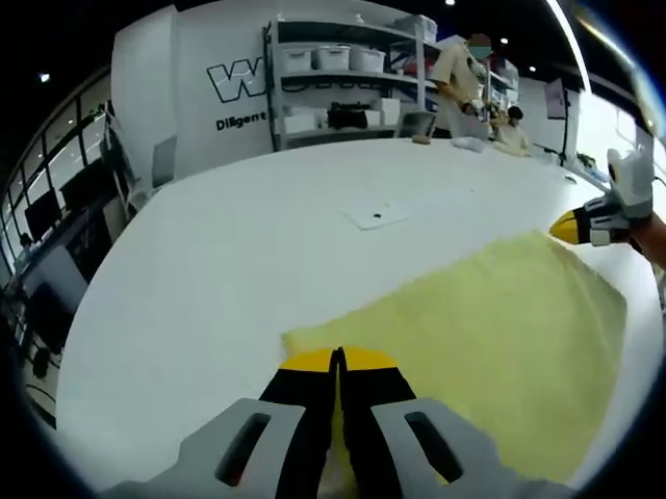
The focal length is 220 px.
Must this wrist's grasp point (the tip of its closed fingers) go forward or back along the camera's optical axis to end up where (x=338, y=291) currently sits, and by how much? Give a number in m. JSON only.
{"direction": "forward", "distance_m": 0.052}

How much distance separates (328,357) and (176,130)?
8.150ft

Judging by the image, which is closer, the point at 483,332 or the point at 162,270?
the point at 483,332

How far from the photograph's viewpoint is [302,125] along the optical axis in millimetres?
1597

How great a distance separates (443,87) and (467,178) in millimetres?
986

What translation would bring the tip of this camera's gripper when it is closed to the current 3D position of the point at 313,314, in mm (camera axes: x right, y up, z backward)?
(-16, 2, -35)

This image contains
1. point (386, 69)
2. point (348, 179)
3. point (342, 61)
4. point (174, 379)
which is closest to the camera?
point (174, 379)

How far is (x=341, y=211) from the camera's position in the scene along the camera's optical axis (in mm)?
291

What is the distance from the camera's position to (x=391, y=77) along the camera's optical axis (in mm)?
1572

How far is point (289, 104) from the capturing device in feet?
6.302

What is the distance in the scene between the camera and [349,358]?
0.094 meters

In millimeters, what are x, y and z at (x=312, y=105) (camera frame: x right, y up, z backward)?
(-277, 1568, -2029)

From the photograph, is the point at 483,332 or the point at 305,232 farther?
the point at 305,232

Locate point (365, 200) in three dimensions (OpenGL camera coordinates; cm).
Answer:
(4.0, 7.3, -31.7)

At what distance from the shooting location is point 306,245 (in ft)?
0.757

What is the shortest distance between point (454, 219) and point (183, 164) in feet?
7.966

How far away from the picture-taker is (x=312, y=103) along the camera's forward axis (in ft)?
6.611

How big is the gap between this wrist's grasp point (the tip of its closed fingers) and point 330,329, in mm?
20

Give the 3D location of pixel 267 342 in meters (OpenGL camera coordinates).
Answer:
(-0.049, -0.065, -0.139)

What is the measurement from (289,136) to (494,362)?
6.037 ft

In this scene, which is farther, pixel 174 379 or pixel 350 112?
pixel 350 112

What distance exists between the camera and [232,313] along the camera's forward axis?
0.525ft

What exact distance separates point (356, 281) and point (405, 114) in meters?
1.638

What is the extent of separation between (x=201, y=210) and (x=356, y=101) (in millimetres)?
2540

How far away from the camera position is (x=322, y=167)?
18.95 inches

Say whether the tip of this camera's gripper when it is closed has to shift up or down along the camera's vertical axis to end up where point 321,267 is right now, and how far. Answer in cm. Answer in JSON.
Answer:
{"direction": "up", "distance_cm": 3.4}

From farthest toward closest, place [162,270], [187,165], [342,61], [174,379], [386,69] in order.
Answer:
[386,69], [187,165], [342,61], [162,270], [174,379]
